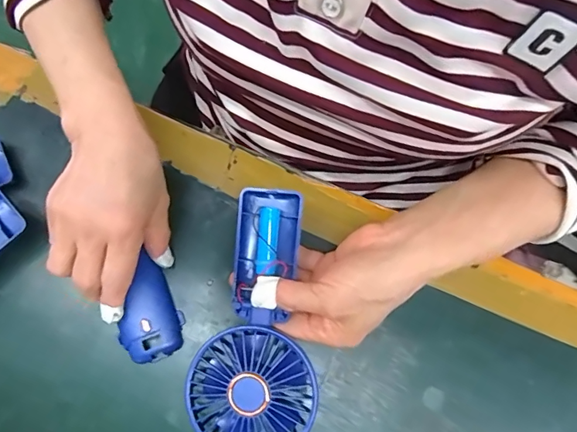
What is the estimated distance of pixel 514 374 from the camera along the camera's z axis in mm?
329

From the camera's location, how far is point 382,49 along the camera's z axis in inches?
9.71

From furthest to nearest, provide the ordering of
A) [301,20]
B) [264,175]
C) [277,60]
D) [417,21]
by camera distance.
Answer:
1. [264,175]
2. [277,60]
3. [301,20]
4. [417,21]

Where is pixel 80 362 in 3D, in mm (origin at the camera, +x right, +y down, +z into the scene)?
(-163, 114, 316)

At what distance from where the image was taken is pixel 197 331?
1.071 ft

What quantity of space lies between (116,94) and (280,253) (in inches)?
6.02

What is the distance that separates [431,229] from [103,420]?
266mm

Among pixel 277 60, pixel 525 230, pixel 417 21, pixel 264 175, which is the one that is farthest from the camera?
pixel 264 175

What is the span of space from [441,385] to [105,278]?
0.828 ft

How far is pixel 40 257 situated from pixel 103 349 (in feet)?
0.305

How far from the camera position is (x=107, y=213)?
0.263 m

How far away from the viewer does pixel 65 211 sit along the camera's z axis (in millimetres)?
267

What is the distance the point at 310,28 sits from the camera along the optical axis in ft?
0.814

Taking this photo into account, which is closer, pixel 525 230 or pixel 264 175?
pixel 525 230

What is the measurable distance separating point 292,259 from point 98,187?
0.138 m

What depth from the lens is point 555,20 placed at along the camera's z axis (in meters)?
0.209

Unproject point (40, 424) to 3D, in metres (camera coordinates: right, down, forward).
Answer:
(-0.188, 0.157, 0.300)

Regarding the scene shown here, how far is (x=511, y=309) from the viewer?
34.6 cm

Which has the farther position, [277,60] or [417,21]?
[277,60]

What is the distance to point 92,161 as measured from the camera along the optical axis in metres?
0.272

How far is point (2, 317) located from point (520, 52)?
1.263 ft

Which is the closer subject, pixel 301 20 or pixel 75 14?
pixel 301 20

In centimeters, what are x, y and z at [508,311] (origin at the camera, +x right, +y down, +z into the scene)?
(16.3, 7.4, 34.5)
